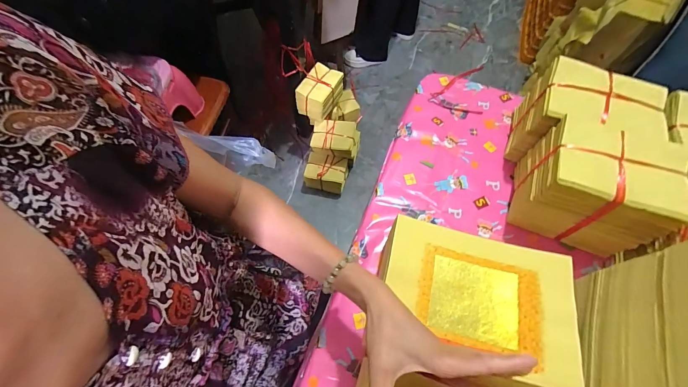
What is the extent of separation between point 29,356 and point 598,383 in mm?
489

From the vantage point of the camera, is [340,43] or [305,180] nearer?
[305,180]

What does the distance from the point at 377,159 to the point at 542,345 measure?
111.9cm

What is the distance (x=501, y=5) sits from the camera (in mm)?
1928

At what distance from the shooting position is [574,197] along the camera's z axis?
0.41 metres

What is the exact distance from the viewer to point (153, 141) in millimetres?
255

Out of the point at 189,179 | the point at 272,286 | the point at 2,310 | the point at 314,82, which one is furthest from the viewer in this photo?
the point at 314,82

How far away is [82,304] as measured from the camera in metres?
0.18

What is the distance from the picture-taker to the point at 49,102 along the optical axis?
185 millimetres

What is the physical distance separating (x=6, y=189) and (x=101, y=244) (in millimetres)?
56

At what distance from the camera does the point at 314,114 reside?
1226 millimetres

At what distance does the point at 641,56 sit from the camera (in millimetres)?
1006

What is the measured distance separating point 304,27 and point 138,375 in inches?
55.77

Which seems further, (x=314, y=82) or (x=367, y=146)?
(x=367, y=146)

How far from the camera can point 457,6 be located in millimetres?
1918

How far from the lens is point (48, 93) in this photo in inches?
7.24

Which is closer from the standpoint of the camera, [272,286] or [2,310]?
[2,310]

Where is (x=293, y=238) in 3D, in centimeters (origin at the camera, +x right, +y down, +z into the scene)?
(-5.8, 5.2, 36.8)

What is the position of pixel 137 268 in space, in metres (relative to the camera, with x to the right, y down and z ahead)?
(-0.148, 0.053, 0.227)

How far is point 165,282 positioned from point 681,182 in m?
0.60

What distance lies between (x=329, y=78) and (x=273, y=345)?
0.92 m

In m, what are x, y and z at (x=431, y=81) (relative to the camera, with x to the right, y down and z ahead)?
(0.180, -0.232, 0.658)

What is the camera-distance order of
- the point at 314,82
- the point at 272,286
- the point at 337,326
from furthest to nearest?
the point at 314,82 → the point at 272,286 → the point at 337,326
